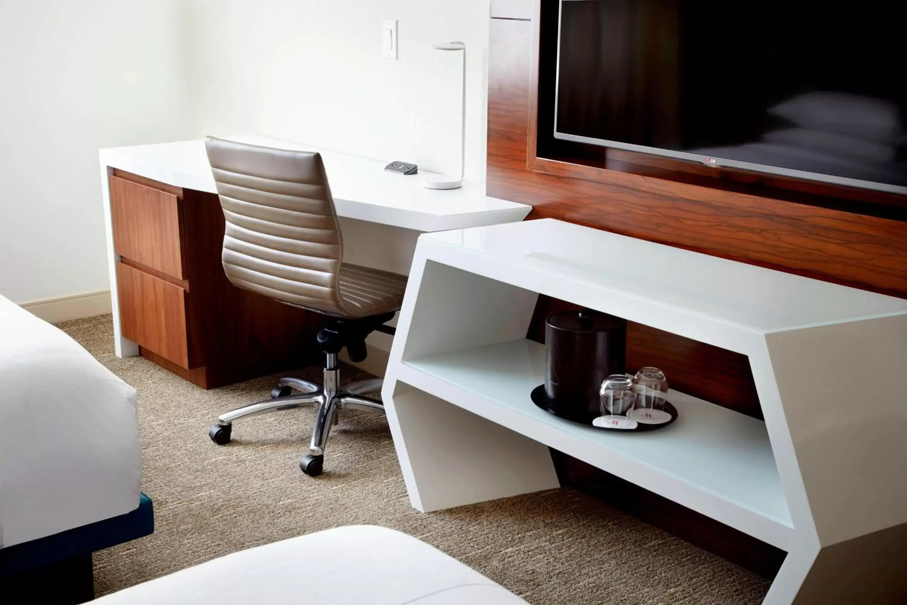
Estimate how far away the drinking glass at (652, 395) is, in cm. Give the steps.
Endpoints: (649, 366), (649, 424)
Physical size ~ 11.7 cm
Size in pixels = 424 - 366 = 58 px
Focal length ~ 970 px
Distance = focal length * physical size / size in pixels = 970 * 11.7 / 58 = 195.7 cm
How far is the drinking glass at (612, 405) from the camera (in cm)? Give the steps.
Endpoints: (614, 374), (614, 429)
Physical size ~ 11.1 cm
Size in pixels = 429 - 374 = 55 px
Distance = focal length * physical size / size in pixels = 970 * 11.1 / 55 = 195.8 cm
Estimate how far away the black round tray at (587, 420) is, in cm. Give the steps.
Endpoints: (530, 397), (678, 417)
Physical size ~ 30.8 cm
Size in pixels = sqrt((678 - 530)**2 + (417 - 397)**2) = 149 px
Distance = focal length * physical size / size in pixels = 970 * 30.8 / 149 = 200.5 cm
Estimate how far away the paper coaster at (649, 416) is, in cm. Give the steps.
Endpoints: (628, 415), (671, 416)
Physical size ~ 8.8 cm
Size in pixels = sqrt((671 - 628)**2 + (416 - 415)**2) = 43 px
Distance = focal length * physical size / size in pixels = 970 * 8.8 / 43 = 198.5 cm
